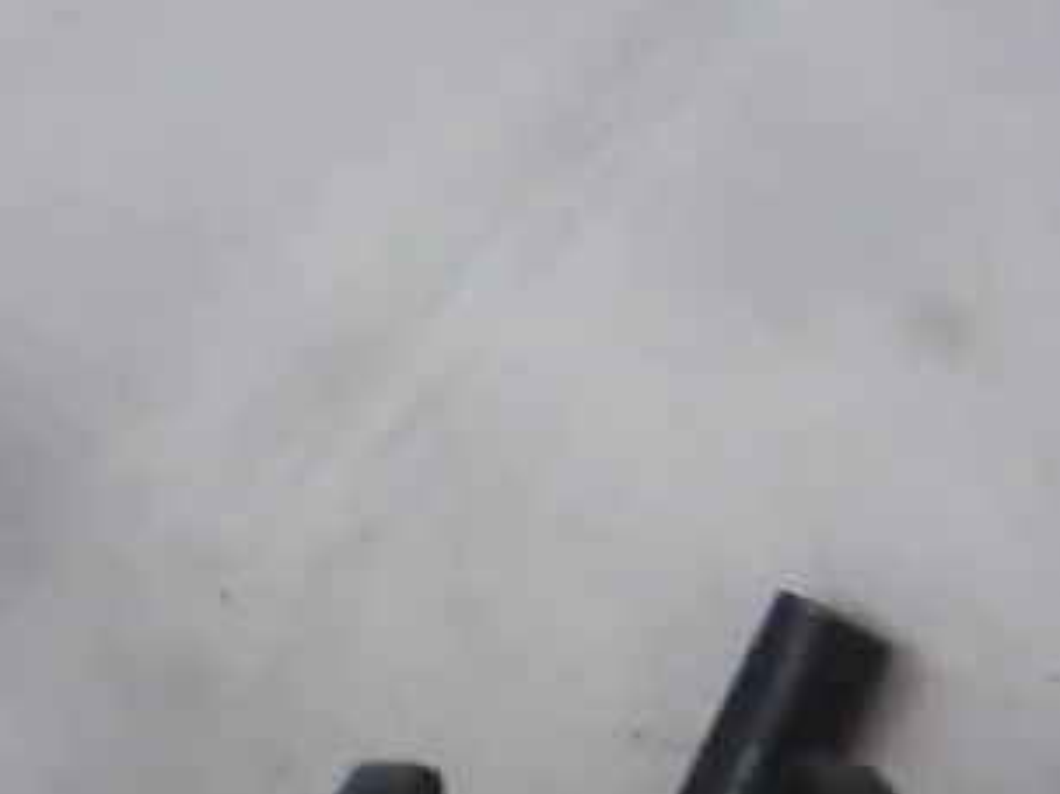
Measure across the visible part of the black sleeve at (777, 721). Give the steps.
Physical size ≈ 1.6 cm
Edges: (727, 697), (837, 751)
Size in the image = √((837 − 727)² + (751 − 697)²) = 123 px
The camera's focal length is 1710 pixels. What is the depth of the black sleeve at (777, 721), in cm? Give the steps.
Depth = focal length × physical size / size in the image = 1710 × 1.6 / 123 = 22.2 cm
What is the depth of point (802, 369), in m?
0.255
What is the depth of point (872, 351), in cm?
25.3
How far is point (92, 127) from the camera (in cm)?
30.4
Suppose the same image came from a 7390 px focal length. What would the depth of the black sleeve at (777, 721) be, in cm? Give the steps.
Depth = focal length × physical size / size in the image = 7390 × 1.6 / 123 = 96.1 cm
